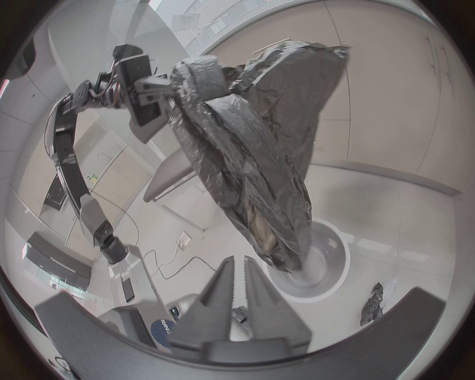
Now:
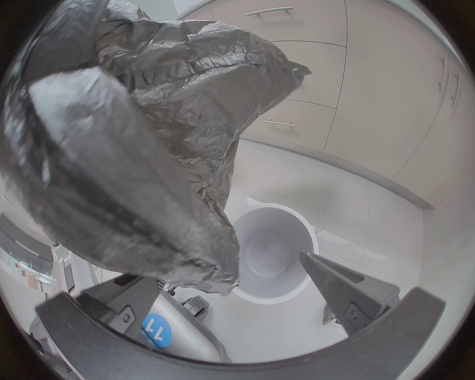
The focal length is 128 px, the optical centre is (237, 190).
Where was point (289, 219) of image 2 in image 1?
[323, 229]
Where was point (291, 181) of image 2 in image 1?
[322, 193]
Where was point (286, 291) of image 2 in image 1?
[325, 291]
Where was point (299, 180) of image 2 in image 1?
[330, 192]
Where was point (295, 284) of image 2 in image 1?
[332, 285]
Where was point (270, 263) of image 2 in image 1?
[310, 273]
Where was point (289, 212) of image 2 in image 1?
[322, 223]
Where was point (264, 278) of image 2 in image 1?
[305, 287]
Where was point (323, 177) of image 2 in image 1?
[353, 184]
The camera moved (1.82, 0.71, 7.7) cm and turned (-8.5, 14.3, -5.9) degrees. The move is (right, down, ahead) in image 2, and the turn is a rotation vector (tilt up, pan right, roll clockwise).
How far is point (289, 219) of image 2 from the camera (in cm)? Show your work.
Match in image 1: (323, 229)
Lens distortion: too large to triangulate
Depth by eye ≈ 32.2 cm
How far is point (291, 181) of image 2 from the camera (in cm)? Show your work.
Match in image 1: (322, 193)
Lens distortion: too large to triangulate
Depth by eye ≈ 61.0 cm
